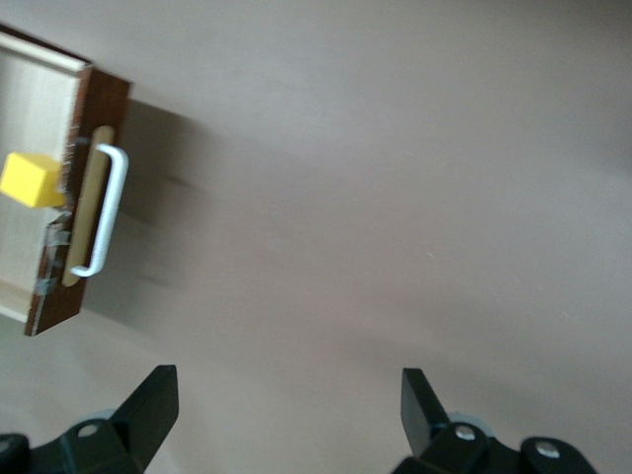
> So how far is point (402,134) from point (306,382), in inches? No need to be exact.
16 inches
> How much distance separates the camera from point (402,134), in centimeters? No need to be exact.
52 centimeters
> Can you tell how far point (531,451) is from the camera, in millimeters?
96 millimeters
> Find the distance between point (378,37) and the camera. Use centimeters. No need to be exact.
51 centimeters
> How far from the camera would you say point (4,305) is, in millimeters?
481 millimeters
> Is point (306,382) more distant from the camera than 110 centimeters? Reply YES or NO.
NO
